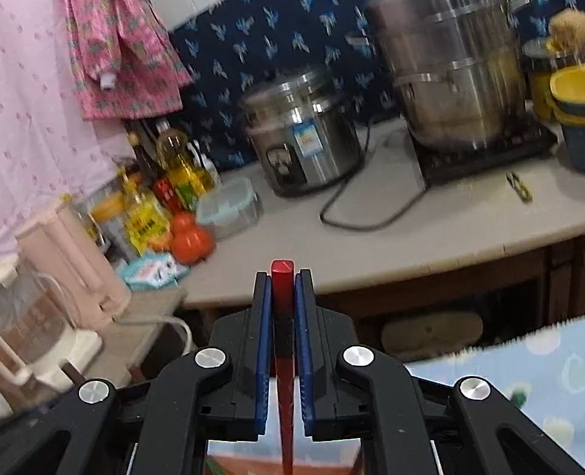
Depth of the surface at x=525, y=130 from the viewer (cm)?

60.7 cm

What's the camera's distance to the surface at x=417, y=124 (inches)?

26.8 in

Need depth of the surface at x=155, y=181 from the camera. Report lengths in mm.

982 mm

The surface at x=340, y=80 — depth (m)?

0.974 m

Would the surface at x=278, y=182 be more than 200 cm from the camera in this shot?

no

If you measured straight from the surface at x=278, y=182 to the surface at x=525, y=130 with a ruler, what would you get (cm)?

54.9 cm

